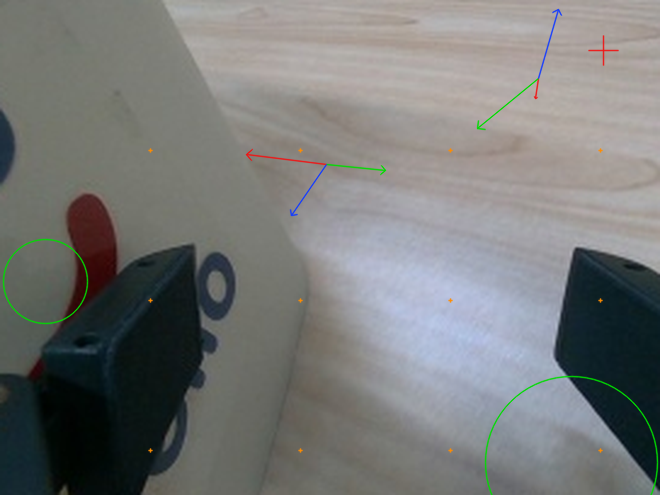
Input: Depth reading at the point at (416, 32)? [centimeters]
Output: The depth at the point at (416, 32) is 23.2 cm.
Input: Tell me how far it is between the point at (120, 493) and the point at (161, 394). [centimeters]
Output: In the real scene, the point at (120, 493) and the point at (161, 394) are separated by 1.5 cm, point to point.
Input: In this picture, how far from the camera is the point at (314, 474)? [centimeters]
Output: The distance between the lens and the point at (314, 474) is 13.5 cm.
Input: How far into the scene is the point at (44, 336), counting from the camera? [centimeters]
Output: Looking through the camera, the point at (44, 336) is about 7.4 cm away.
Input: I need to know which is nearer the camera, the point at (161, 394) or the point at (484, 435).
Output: In this photo, of the point at (161, 394) and the point at (484, 435), the one closer to the camera is the point at (161, 394).
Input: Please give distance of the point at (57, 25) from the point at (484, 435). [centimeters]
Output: A straight line from the point at (57, 25) to the point at (484, 435) would be 12.1 cm long.
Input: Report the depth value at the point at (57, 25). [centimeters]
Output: The distance between the lens and the point at (57, 25) is 7.7 cm.
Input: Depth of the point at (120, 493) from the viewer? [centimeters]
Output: From the viewpoint of this photo, the point at (120, 493) is 6.5 cm away.
